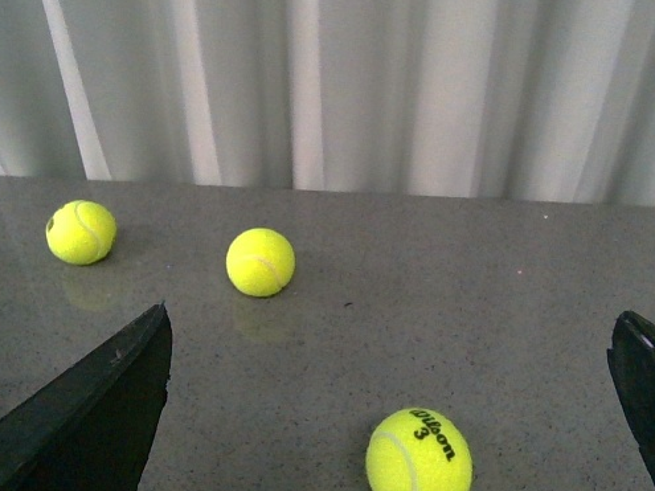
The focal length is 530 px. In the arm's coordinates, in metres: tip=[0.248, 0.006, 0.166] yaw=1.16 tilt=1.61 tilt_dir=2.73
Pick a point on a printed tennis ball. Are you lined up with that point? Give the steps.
Printed tennis ball: at (420, 470)
Spot straight below the gripper: below the image
Error right in the image: about 0.033 m
Error up in the image: about 0.116 m
Image right, in the arm's axes = (cos(yaw), sin(yaw)) = (cos(1.16), sin(1.16)) = (0.399, 0.917)
Image up, in the arm's axes = (-sin(yaw), cos(yaw)) = (-0.917, 0.399)
Move = error right * image right + error up * image up = 0.033 * (0.399, 0.917) + 0.116 * (-0.917, 0.399) = (-0.093, 0.077) m
Target = tip + move = (0.248, 0.006) + (-0.093, 0.077) = (0.155, 0.083) m
Length of the move = sqrt((-0.093)^2 + 0.077^2) = 0.121 m
Lined up (within 0.02 m)? 0.121 >= 0.02, so no
